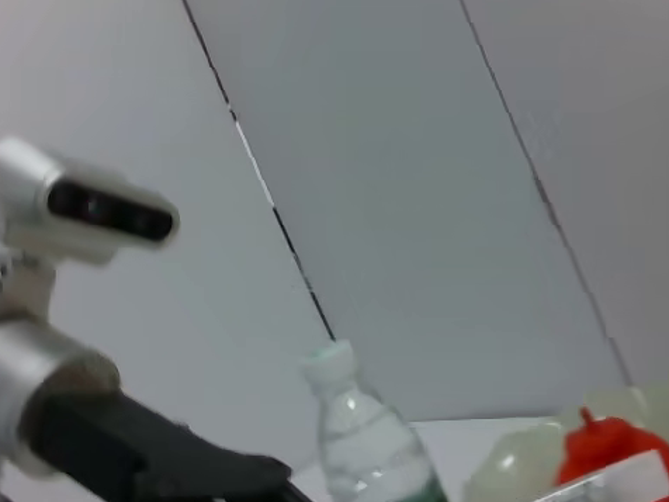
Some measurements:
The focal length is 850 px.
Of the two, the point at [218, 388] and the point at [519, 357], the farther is the point at [218, 388].
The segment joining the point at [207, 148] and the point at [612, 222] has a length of 51 cm.
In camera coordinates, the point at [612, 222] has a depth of 65 cm.
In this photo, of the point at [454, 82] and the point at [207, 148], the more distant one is the point at [207, 148].
